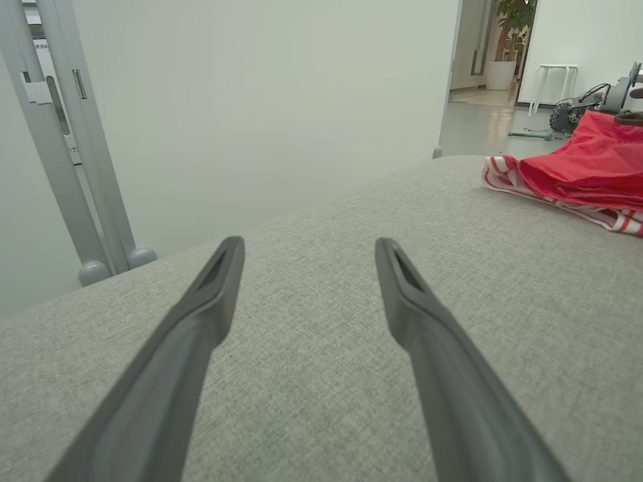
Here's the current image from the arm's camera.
The surface at [63, 148] is at a depth of 404 mm.
The distance separating the surface at [619, 71] and the surface at [513, 136] is roughly 1252 mm.
The camera is separated from the surface at [358, 234] by 267 mm.
Along the camera's viewing axis, the garment seen at [607, 160] is 307 mm out.
